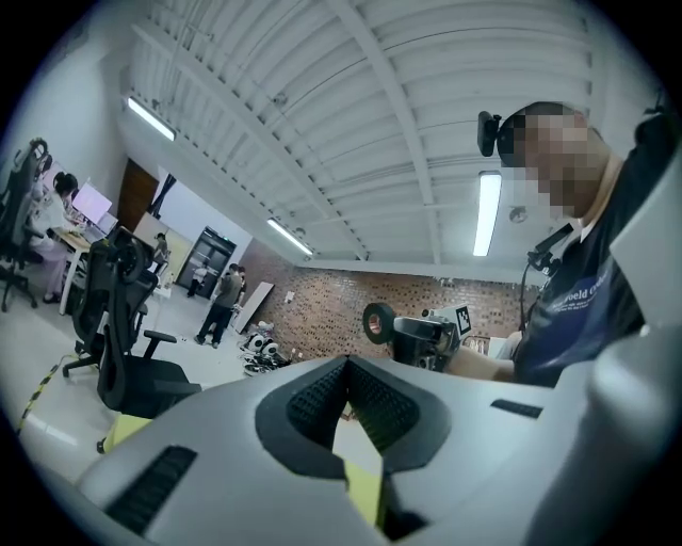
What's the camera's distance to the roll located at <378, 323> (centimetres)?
Its depth is about 27.8 cm.
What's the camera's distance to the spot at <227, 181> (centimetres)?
Its depth is about 247.9 cm.
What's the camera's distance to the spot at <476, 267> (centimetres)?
Its depth is about 221.1 cm.
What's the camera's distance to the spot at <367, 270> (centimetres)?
Its depth is about 337.3 cm.
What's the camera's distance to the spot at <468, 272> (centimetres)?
Its depth is about 225.5 cm.
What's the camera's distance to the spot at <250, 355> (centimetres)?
Its depth is about 283.3 cm.
